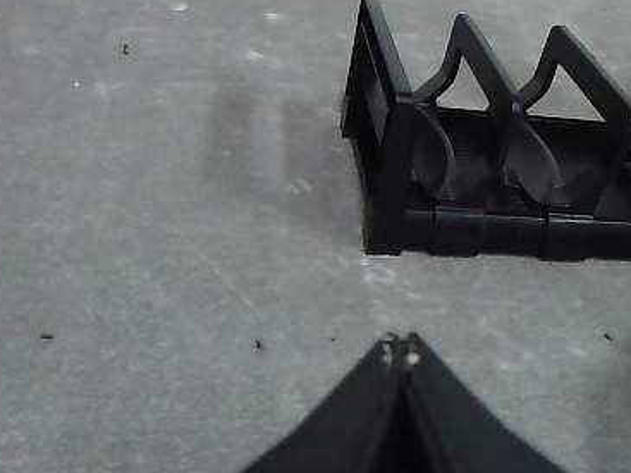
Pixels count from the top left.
How far does the surface at (595, 186) sit from the surface at (79, 135)? I need it in centimetres. The distance is about 25.1 centimeters.
Compare the depth of the surface at (31, 210) and the surface at (79, 135); which is closer to the camera? The surface at (31, 210) is nearer.
Distance, the surface at (184, 238) to the surface at (563, 217)? I need it in centimetres. I get 17.1 centimeters.
How far back from the lens is the surface at (563, 217)? I need it in centimetres. The surface at (563, 217) sits about 35.5 centimeters away.
